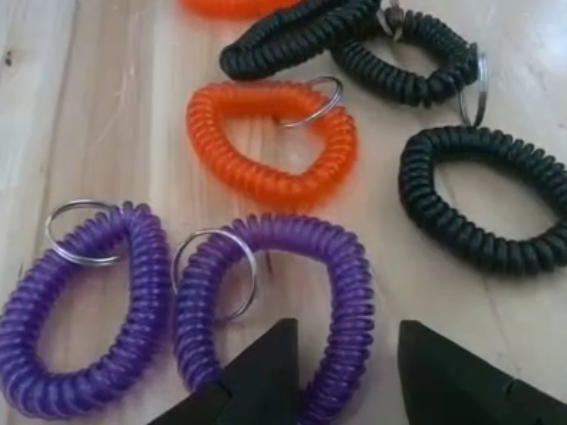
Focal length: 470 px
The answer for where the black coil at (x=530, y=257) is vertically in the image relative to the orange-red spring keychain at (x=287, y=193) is down.
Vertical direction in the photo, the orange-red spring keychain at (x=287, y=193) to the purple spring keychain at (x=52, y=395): down.
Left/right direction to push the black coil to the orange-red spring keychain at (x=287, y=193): left.
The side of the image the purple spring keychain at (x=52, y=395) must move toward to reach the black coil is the right.
